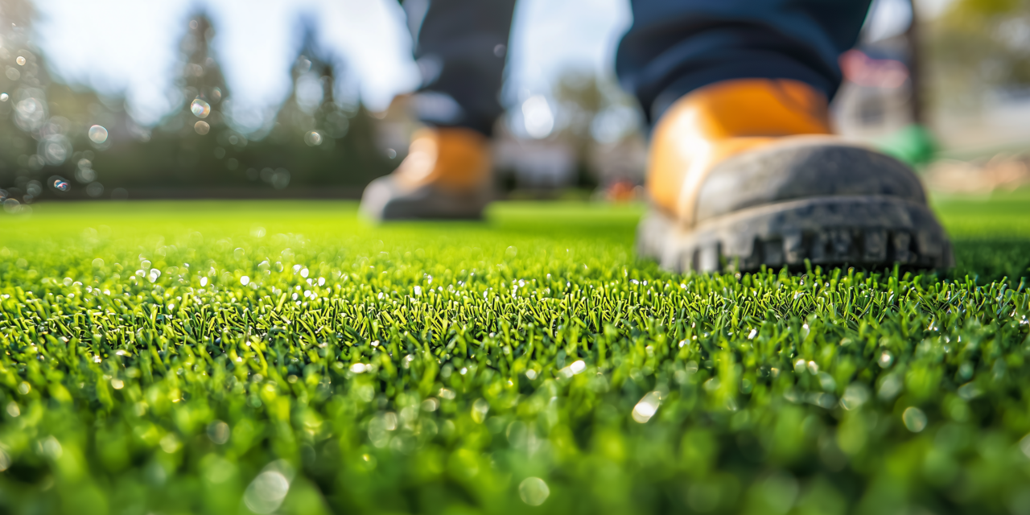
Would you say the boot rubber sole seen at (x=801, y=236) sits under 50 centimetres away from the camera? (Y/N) Y
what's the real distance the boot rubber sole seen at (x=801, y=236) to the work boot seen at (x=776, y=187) Estimated: 2.7 centimetres.
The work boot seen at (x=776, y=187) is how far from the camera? Around 32.0 centimetres.
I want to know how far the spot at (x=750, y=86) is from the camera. 43.4 centimetres, roughly.
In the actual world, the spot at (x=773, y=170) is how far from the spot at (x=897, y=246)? Looks like 6.2 centimetres.
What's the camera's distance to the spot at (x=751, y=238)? About 31.6 centimetres from the camera.
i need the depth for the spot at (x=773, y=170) Roughly 32.6 centimetres.
